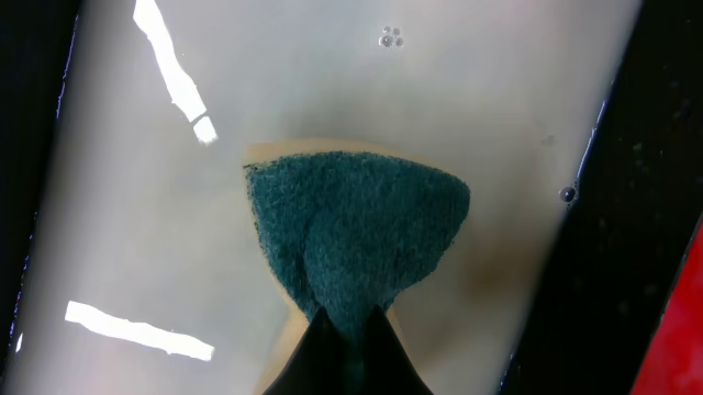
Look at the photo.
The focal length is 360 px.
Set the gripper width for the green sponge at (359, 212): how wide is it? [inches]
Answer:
2.1 inches.
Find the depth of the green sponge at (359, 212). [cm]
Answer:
9.8 centimetres.
